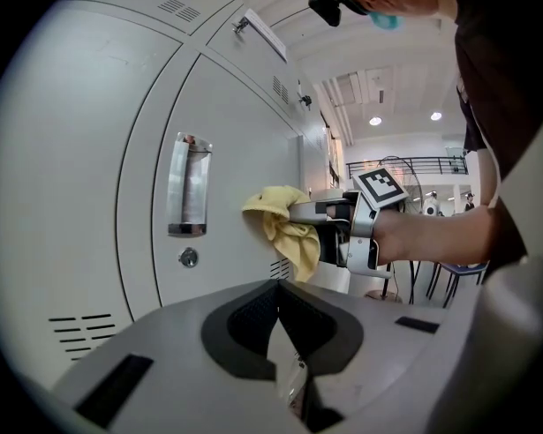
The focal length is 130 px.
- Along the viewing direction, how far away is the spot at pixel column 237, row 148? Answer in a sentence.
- The spot at pixel column 237, row 148 has a depth from the camera of 7.0 in.
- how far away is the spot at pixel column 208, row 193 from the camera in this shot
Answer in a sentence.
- Measured from the camera, the spot at pixel column 208, row 193 is 5.7 in away.
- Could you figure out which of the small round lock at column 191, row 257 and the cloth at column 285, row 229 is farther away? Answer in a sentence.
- Of the small round lock at column 191, row 257 and the cloth at column 285, row 229, the more distant from the viewpoint is the cloth.
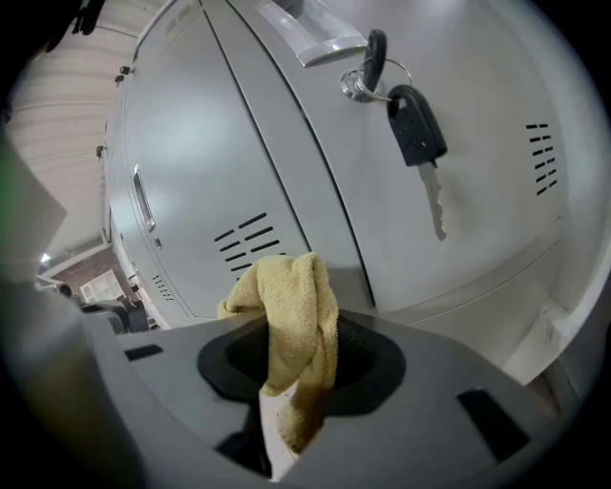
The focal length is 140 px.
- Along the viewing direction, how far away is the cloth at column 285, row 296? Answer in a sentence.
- The cloth at column 285, row 296 has a depth from the camera of 3.0 in.
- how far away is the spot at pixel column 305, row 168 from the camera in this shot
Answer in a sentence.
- Measured from the camera, the spot at pixel column 305, row 168 is 3.2 in away.
